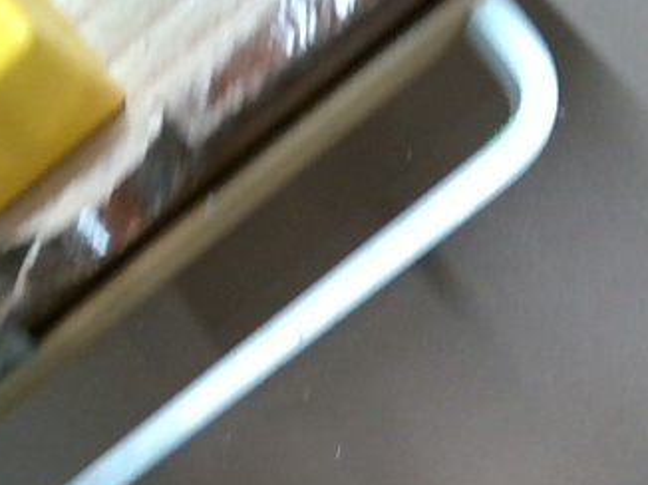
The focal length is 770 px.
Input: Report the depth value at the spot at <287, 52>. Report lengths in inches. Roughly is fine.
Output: Roughly 5 in
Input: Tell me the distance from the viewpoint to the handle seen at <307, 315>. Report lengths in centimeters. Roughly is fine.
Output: Roughly 16 cm
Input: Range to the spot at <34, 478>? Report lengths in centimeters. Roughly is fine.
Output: Roughly 31 cm
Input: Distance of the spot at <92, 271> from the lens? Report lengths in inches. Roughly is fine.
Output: Roughly 5 in
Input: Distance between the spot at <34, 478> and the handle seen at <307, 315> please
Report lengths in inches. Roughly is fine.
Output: Roughly 8 in
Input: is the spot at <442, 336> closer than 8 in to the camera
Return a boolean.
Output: False
